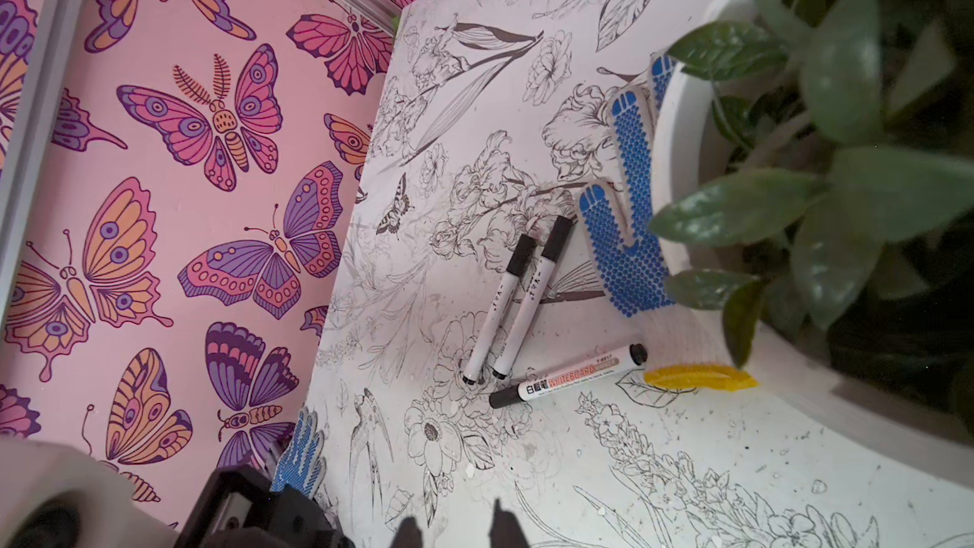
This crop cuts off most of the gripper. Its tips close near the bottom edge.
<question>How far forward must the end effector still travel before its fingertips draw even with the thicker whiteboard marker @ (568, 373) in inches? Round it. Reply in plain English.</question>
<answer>Roughly 7in.</answer>
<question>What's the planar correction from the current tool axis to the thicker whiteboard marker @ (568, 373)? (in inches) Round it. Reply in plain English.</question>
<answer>You'd move 3in to the right and 4in down.</answer>
